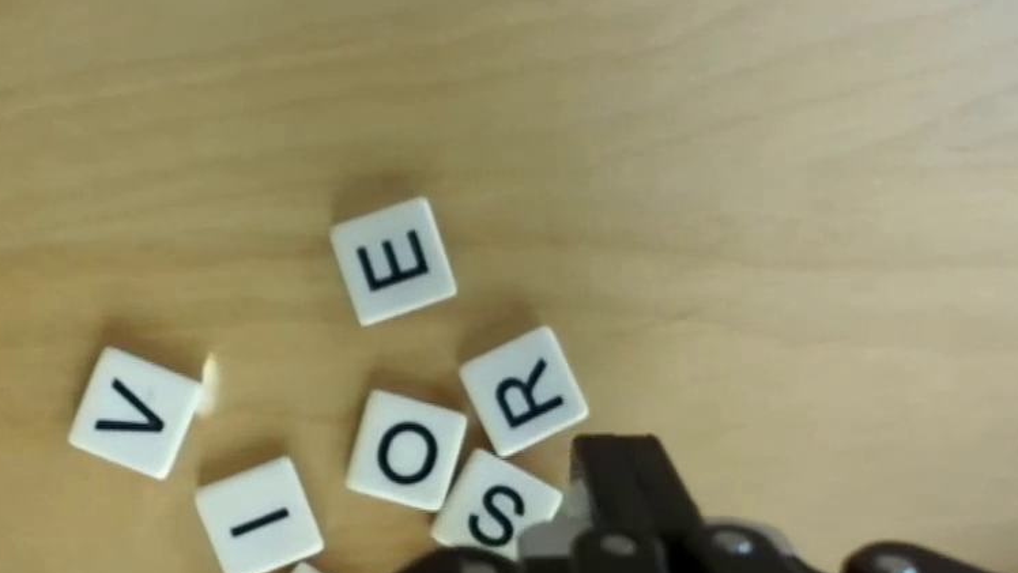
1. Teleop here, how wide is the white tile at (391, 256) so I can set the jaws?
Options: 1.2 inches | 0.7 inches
0.7 inches
